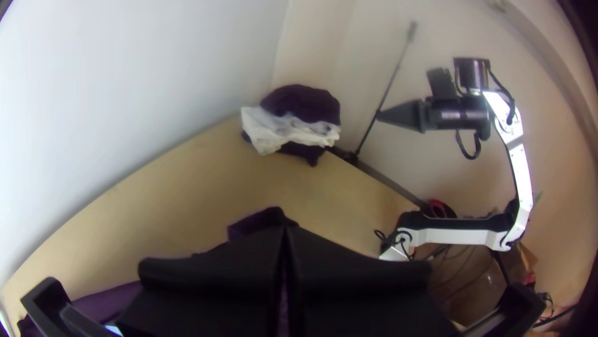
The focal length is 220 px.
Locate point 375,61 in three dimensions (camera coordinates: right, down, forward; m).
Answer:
(0.734, -0.893, 1.450)

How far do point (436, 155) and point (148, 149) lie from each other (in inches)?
82.25

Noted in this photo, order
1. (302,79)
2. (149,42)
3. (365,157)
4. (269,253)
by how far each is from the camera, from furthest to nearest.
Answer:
(365,157)
(302,79)
(149,42)
(269,253)

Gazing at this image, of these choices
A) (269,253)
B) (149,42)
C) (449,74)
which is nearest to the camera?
(269,253)

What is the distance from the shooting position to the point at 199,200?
0.492m

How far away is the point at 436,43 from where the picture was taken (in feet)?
3.385

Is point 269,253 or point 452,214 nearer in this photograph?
point 269,253

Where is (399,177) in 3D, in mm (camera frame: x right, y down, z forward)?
(1174, 48, 1961)

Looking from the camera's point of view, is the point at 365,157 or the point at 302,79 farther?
the point at 365,157

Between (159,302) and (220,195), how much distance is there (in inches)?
19.81

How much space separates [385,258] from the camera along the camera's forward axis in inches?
18.38

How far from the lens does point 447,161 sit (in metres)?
1.551

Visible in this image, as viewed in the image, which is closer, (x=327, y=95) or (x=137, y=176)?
(x=137, y=176)

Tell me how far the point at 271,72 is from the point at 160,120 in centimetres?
64.1

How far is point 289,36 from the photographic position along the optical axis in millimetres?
931

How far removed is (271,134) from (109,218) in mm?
494

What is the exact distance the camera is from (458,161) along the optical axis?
1.473 metres

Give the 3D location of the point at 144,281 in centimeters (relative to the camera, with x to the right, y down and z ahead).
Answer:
(-3.3, 2.5, 3.8)

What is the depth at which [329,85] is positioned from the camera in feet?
5.929

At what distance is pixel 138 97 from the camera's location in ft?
1.560

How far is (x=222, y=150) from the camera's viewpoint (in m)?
0.637

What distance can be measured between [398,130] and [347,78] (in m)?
0.647

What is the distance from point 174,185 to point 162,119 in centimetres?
24.7
